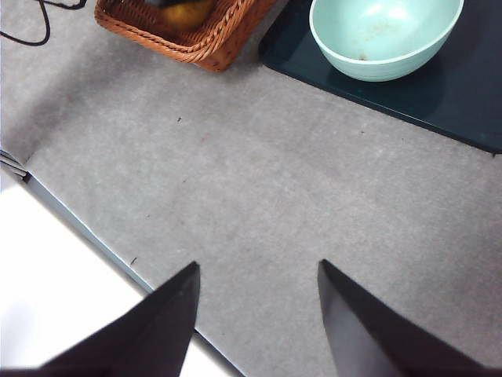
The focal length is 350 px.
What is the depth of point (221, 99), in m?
0.385
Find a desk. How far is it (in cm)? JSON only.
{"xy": [259, 173], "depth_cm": 33.9}
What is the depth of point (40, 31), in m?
0.538
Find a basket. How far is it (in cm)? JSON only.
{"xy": [212, 42], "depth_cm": 33.4}
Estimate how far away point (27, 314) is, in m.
0.363
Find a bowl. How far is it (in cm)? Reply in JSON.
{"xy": [383, 34], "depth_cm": 34.5}
